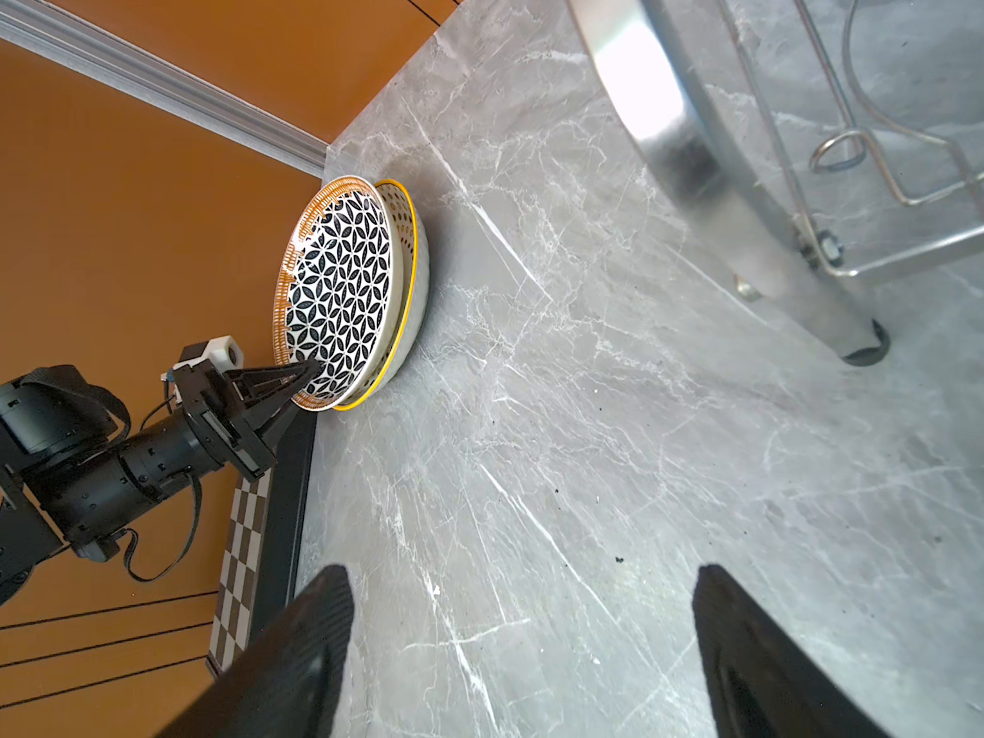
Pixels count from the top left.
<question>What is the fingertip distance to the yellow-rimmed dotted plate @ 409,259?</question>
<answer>The yellow-rimmed dotted plate @ 409,259 is 291 millimeters away.</answer>
